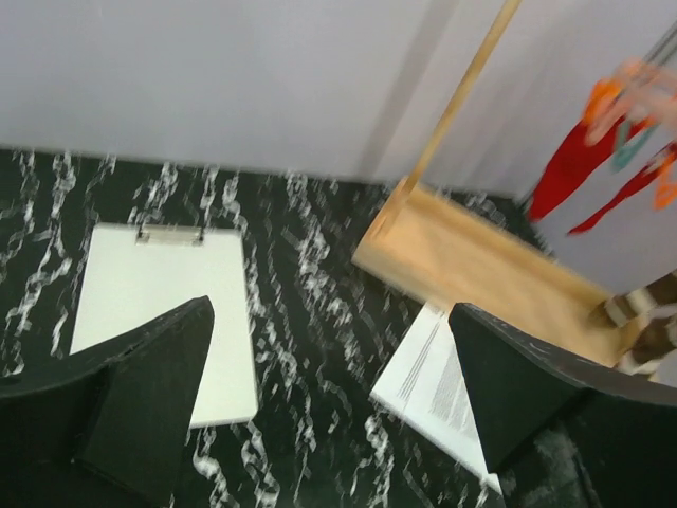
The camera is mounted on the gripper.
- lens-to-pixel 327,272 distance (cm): 69.9
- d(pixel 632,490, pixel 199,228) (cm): 67.4
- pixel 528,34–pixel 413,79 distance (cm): 21.4
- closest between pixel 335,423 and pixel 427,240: pixel 335,423
